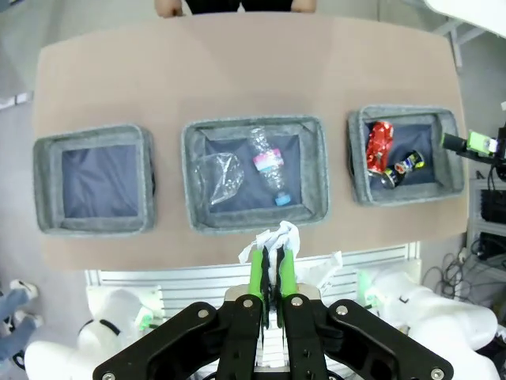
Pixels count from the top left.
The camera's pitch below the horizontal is 85°.
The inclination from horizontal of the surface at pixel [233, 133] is 26°.
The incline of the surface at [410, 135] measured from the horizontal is 2°.
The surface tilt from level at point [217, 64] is 0°.
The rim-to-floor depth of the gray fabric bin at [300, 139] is 7.5 cm.
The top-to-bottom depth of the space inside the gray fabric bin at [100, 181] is 7.9 cm.
